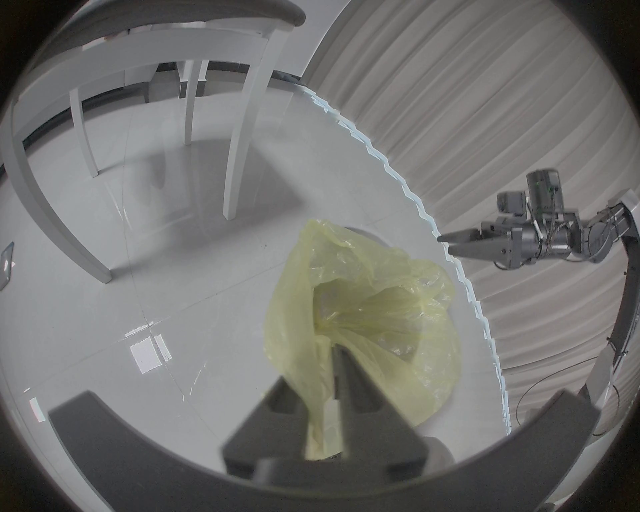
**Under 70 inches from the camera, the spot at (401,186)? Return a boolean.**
true

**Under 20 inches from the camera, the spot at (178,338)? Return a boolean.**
true

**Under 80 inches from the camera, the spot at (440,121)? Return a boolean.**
true

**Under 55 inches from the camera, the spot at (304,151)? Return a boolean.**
true

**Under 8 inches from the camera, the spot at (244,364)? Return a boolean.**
false

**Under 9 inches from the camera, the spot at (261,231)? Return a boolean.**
false

